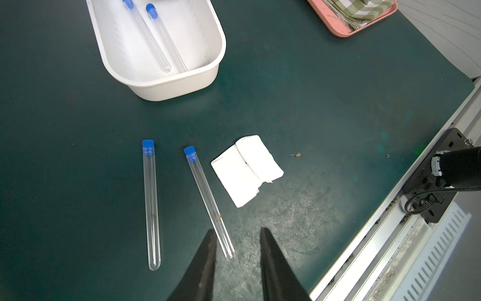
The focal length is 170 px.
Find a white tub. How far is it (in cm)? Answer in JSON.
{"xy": [189, 17], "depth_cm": 32.2}
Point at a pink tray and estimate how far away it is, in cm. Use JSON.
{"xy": [339, 29], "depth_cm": 36.9}
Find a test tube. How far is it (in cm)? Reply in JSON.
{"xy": [189, 151], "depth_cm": 25.3}
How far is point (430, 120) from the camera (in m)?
0.35
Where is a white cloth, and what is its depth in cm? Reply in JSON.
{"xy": [244, 166], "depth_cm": 26.7}
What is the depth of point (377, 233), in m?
0.27
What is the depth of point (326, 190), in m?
0.28
